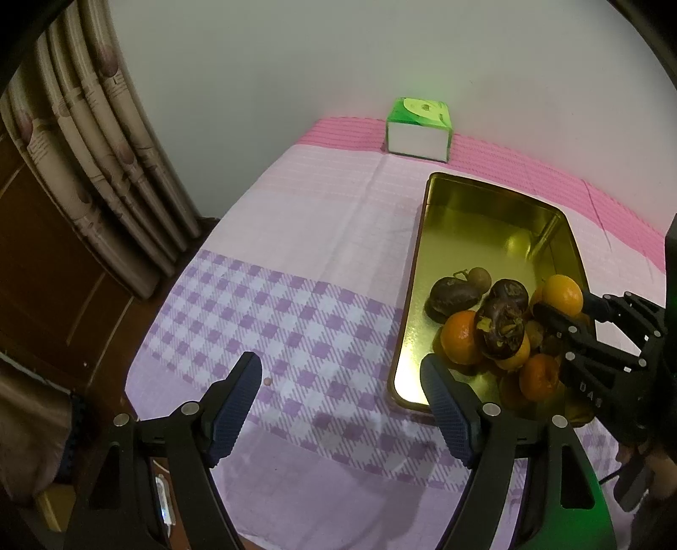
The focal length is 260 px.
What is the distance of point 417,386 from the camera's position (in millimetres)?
184

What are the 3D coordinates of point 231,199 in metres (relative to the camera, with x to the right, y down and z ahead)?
(-0.383, -0.308, 0.828)

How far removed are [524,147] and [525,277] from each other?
12.58 inches

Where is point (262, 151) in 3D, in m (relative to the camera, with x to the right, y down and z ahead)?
(-0.205, -0.360, 0.605)

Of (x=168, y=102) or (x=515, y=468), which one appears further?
(x=168, y=102)

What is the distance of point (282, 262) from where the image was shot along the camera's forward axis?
259mm

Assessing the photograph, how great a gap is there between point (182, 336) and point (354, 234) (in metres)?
0.209

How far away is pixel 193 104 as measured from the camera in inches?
19.92

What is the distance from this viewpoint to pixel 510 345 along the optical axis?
143mm

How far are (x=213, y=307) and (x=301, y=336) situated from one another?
10.0 cm

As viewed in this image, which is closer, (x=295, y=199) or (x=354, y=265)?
(x=354, y=265)

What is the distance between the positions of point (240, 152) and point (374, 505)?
78.7cm

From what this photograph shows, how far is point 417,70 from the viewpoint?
321 mm

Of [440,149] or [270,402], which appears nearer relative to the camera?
[270,402]

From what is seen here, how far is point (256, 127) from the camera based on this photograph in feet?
1.770

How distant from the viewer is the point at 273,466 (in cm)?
15.9

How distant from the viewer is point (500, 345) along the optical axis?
14.3 cm

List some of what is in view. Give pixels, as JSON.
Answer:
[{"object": "gold metal tin", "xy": [417, 271]}, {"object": "tiny pink bead", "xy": [268, 382]}]
